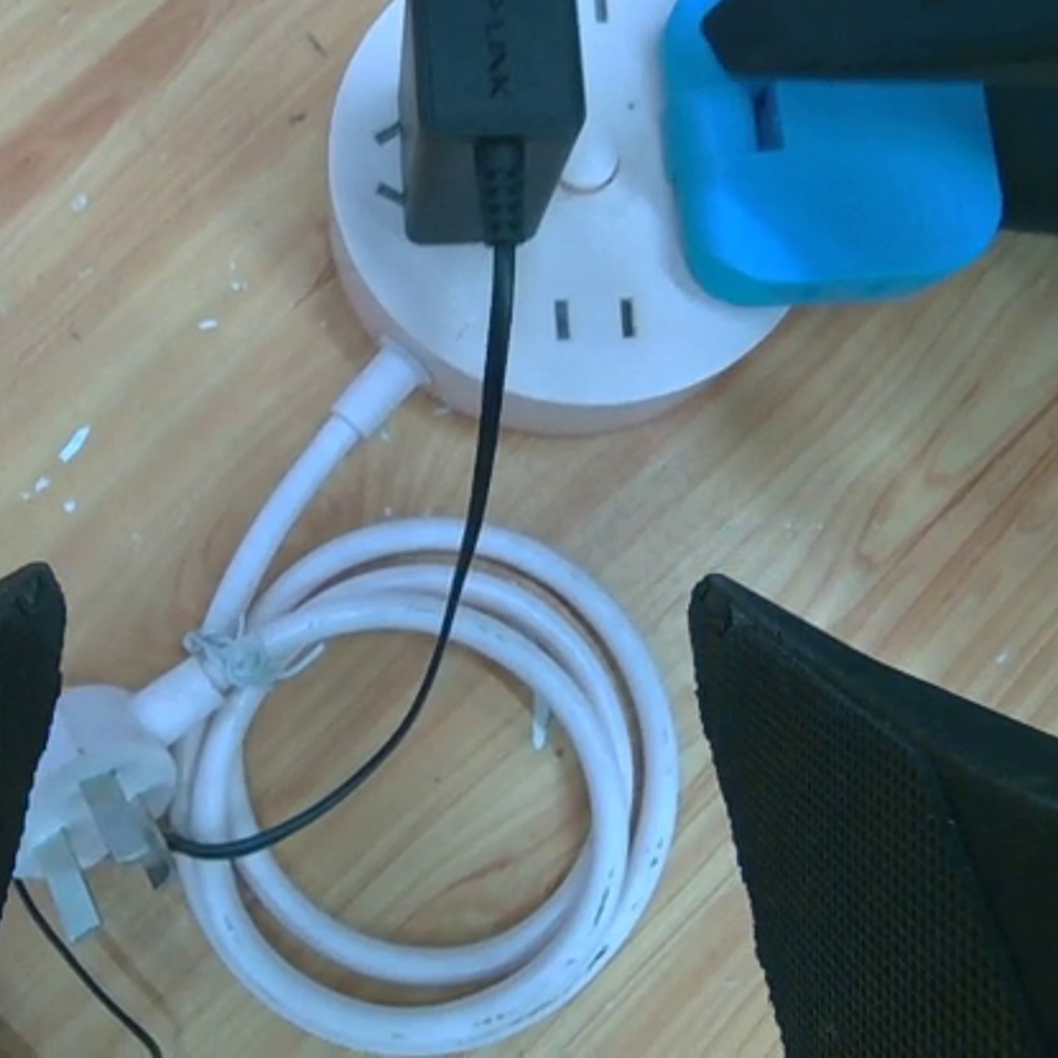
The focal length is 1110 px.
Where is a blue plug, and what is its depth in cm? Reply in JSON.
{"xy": [832, 172], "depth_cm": 20.0}
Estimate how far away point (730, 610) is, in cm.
13.2
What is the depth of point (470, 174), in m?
0.18
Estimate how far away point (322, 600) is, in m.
0.22
